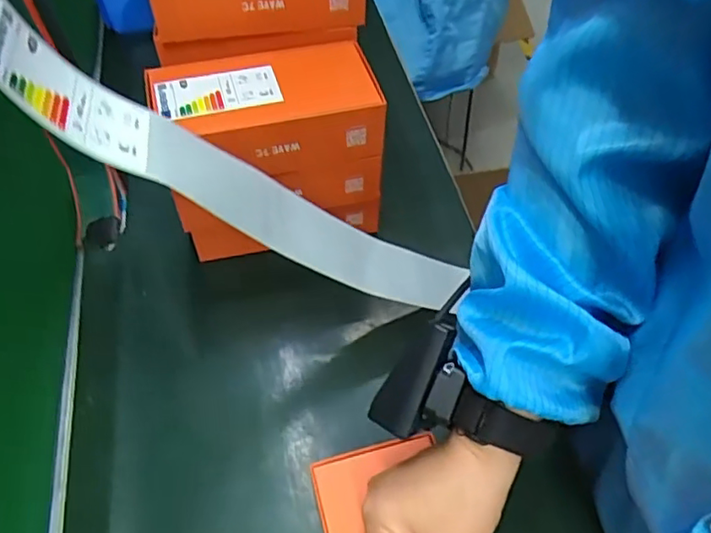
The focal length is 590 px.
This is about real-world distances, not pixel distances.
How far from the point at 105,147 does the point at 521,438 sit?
28.1 centimetres

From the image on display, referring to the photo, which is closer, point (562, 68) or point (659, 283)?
point (562, 68)

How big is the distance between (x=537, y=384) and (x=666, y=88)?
15.8 cm

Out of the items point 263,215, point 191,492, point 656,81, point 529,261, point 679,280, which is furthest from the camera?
point 191,492

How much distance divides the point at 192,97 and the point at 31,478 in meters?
0.532

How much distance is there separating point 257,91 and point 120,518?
345 mm

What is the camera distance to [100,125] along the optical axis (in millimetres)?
335

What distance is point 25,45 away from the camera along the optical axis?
12.07 inches

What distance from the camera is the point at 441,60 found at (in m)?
1.075

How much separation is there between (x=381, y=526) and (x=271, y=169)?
0.973 feet

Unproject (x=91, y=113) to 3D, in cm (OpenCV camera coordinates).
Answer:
(-14.9, -8.7, 33.4)

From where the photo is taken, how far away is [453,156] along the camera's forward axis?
70.61 inches

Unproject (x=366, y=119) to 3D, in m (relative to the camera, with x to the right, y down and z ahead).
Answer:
(0.009, -0.120, 0.481)

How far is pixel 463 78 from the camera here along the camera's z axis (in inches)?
44.22

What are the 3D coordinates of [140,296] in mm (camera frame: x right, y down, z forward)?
(-215, 30, 592)

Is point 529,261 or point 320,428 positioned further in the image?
point 320,428

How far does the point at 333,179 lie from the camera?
527 mm

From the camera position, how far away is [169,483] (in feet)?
1.489

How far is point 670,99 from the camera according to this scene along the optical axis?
0.865 ft

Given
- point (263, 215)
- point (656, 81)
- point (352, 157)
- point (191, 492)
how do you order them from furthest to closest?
point (352, 157) > point (191, 492) > point (263, 215) > point (656, 81)

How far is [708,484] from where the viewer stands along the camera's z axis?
0.739ft

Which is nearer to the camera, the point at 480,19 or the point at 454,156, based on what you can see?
the point at 480,19

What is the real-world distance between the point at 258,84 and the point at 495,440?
335 millimetres
